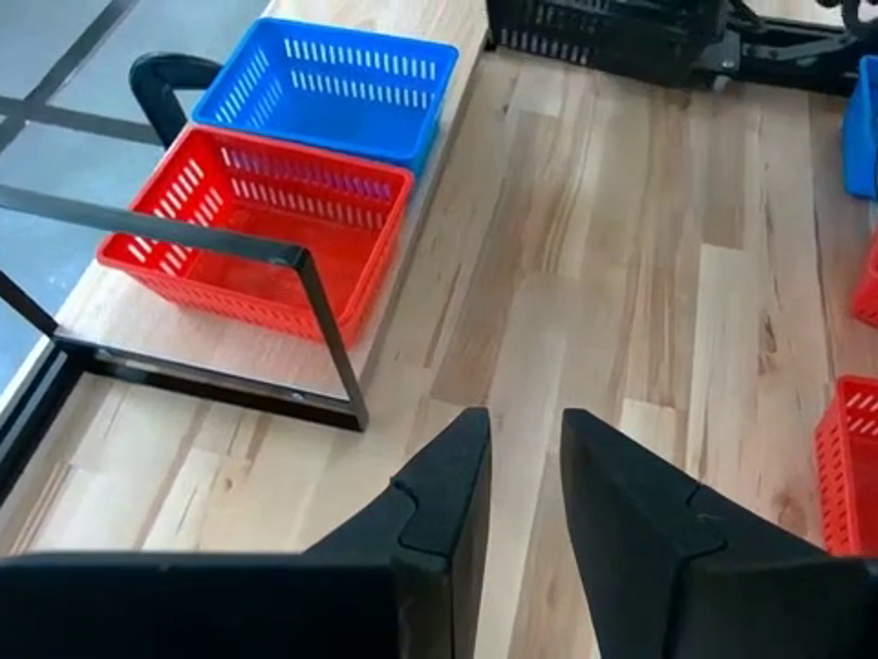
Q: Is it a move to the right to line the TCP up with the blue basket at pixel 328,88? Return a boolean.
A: False
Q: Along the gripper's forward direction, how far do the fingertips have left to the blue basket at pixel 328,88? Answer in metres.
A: 0.411
